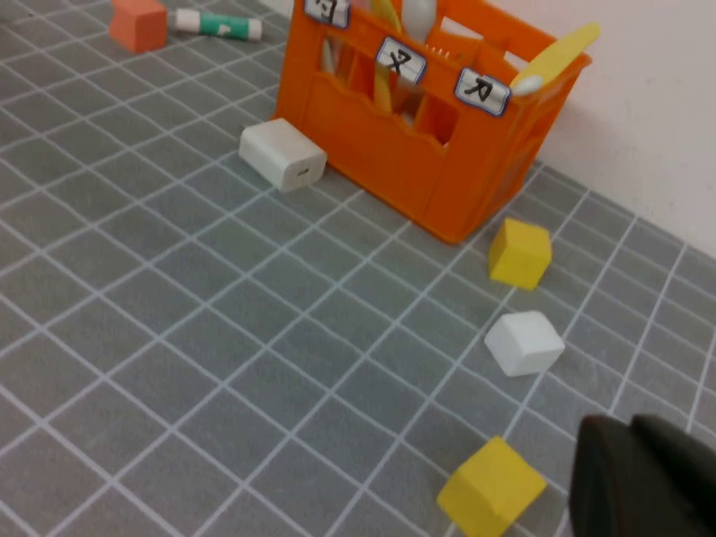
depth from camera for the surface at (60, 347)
37.0 cm

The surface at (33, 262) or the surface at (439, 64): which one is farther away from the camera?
the surface at (439, 64)

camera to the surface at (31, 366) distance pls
35.8 cm

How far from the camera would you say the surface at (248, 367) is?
39.2 cm

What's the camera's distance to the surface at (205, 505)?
32.8 cm

